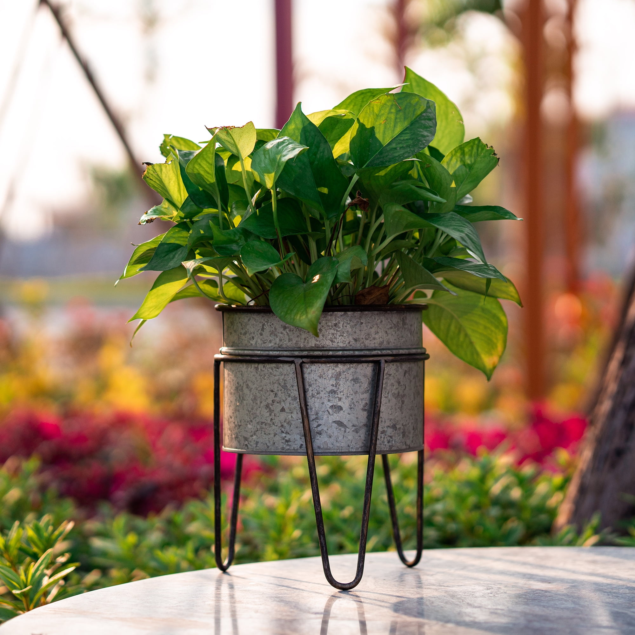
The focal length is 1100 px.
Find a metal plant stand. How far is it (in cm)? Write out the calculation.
Position in the image: (311, 461)
Endpoints: (248, 357), (406, 564)
Size in the image = √((406 - 248)² + (564 - 357)²) = 260 px
Real size ≈ 24.8 cm
Depth = focal length × real size / size in the image = 1100 × 24.8 / 260 = 104.9 cm
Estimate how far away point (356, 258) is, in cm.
101.9
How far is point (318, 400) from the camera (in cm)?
104.2
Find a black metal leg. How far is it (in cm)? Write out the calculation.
Position in the image: (315, 477)
Endpoints: (299, 358), (345, 589)
Size in the image = √((345 - 299)² + (589 - 358)²) = 236 px
Real size ≈ 22.2 cm
Depth = focal length × real size / size in the image = 1100 × 22.2 / 236 = 103.5 cm
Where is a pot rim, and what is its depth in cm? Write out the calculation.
Position in the image: (330, 308)
Endpoints: (216, 308), (427, 306)
Size in the image = √((427 - 216)² + (308 - 306)²) = 211 px
Real size ≈ 20.3 cm
Depth = focal length × real size / size in the image = 1100 × 20.3 / 211 = 105.8 cm
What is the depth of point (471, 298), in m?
1.16
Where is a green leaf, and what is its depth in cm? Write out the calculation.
Position in the image: (312, 168)
Endpoints: (293, 111), (329, 217)
Size in the image = √((329 - 293)² + (217 - 111)²) = 112 px
Real size ≈ 10.5 cm
Depth = focal length × real size / size in the image = 1100 × 10.5 / 112 = 103.1 cm
